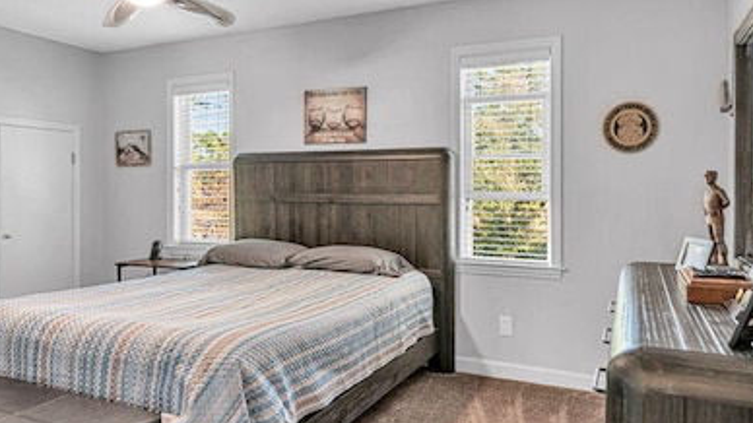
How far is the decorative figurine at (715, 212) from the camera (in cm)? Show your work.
Edges: (716, 171), (716, 265)
Real size ≈ 36.3 cm
Size in pixels = 265 − 171 = 94 px
Focal length ≈ 590 px
Depth = focal length × real size ÷ size in pixels = 590 × 36.3 ÷ 94 = 227.8 cm
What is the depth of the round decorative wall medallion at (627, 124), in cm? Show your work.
Edges: (602, 127), (659, 127)
Real size ≈ 34.6 cm
Size in pixels = 659 − 602 = 57 px
Depth = focal length × real size ÷ size in pixels = 590 × 34.6 ÷ 57 = 358.1 cm
